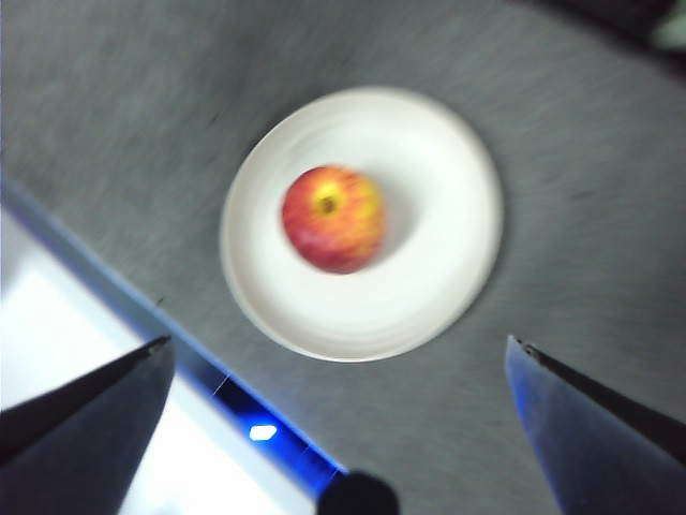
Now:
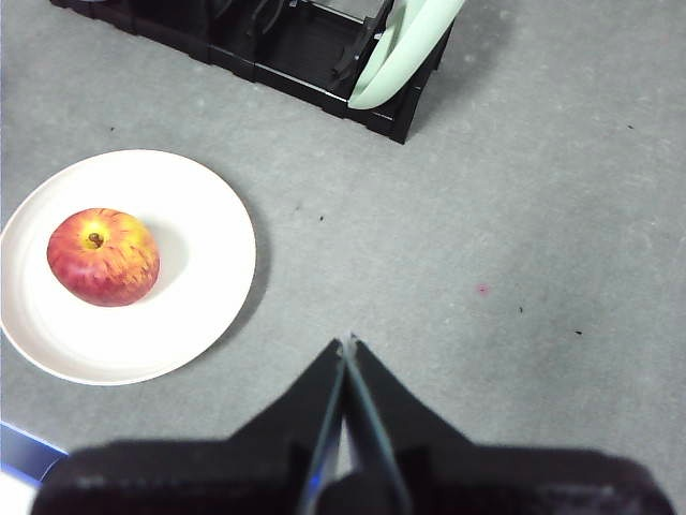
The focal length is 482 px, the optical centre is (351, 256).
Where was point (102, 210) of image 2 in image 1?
[338, 170]
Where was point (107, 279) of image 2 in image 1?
[338, 253]
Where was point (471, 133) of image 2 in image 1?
out of view
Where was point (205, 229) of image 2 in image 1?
[436, 192]
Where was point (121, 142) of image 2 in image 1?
[354, 77]
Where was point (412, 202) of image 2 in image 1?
out of view
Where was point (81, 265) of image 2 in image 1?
[313, 233]
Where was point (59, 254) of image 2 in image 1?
[292, 218]
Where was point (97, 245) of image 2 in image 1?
[330, 211]
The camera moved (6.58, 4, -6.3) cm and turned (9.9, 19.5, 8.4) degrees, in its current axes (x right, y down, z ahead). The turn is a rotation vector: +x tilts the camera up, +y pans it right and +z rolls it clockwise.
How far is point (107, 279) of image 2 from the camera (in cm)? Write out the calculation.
Match in image 1: (338, 253)
Lens distortion: small
Without the rotation = (338, 253) rotated by (-9.9, -19.5, -8.4) degrees = (170, 355)
Disparity in y = 355 - 279 = 76 px
Pixels from centre = 355 - 256 = 99 px
Depth = (focal length * move down - pixels from centre * move ahead) / disparity = (482 * 4 - 99 * (-6.3)) / 76 = (1928 - (-623.7)) / 76 = 2551.7 / 76 = 33.6 cm
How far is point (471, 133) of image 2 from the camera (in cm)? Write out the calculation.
Match in image 1: out of view, so can't triangulate
Estimated depth ~ 49.7 cm
